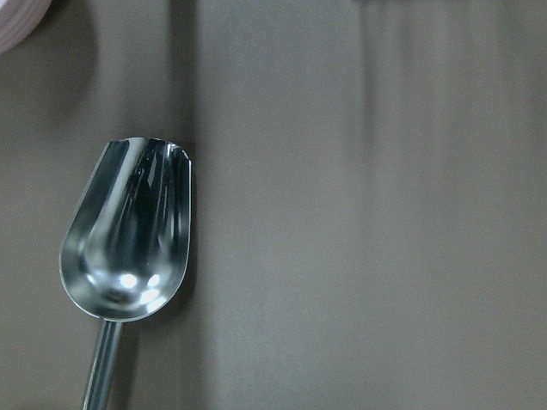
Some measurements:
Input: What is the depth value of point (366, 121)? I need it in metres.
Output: Roughly 0.344 m
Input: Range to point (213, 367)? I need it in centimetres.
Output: Roughly 35.8 cm
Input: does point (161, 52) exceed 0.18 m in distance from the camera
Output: Yes
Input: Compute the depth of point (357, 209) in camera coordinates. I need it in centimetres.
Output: Roughly 35.0 cm
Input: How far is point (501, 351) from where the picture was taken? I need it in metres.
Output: Roughly 0.364 m
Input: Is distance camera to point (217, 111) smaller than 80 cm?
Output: Yes
